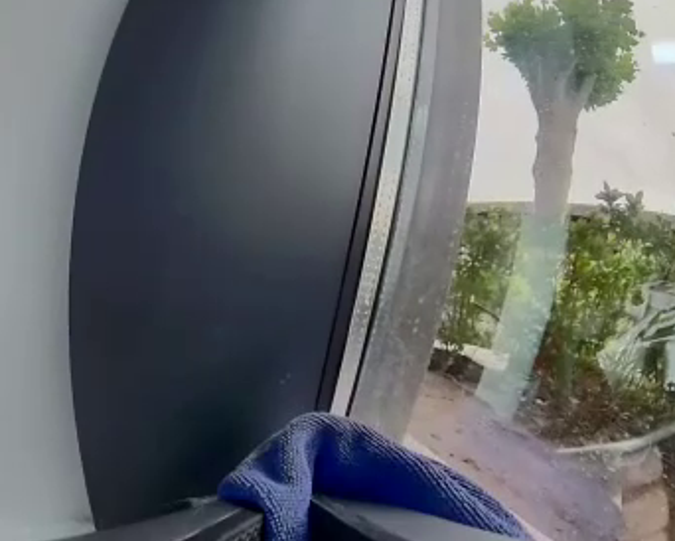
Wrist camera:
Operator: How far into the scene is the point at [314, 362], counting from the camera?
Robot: 0.136 m.
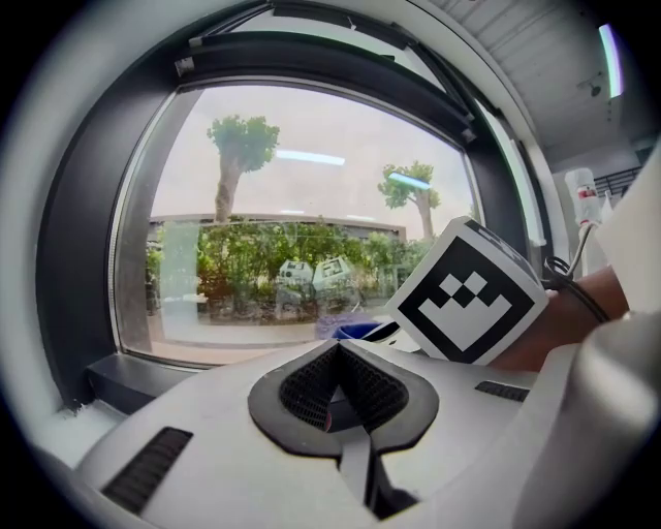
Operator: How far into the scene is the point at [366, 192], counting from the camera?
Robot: 0.306 m.
